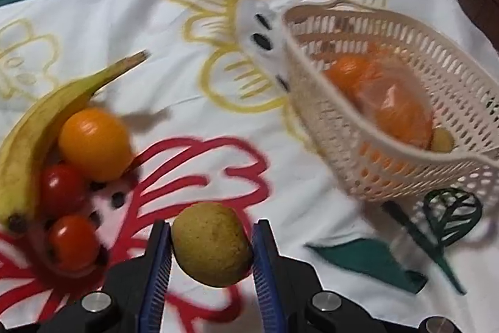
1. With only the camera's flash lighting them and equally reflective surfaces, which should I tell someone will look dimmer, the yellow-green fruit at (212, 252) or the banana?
the banana
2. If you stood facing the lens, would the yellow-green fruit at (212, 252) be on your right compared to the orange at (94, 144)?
no
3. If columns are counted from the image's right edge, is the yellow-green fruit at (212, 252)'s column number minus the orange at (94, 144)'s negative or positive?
negative
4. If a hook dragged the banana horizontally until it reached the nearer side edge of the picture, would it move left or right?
left
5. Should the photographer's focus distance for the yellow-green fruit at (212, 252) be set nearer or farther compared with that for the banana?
nearer
